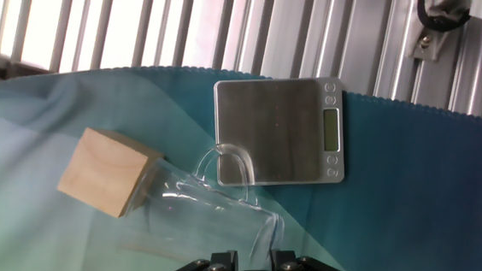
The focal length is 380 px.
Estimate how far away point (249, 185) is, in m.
0.383
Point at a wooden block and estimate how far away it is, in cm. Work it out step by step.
Position in the image: (110, 162)
Edges: (74, 154), (136, 184)
Size in the image = √((136 − 74)² + (184 − 154)²) = 69 px
Physical size ≈ 6.0 cm
Distance from the camera = focal length × physical size / size in the image = 380 × 6.0 / 69 = 33.0 cm
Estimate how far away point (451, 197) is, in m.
0.397
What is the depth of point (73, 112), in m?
0.388
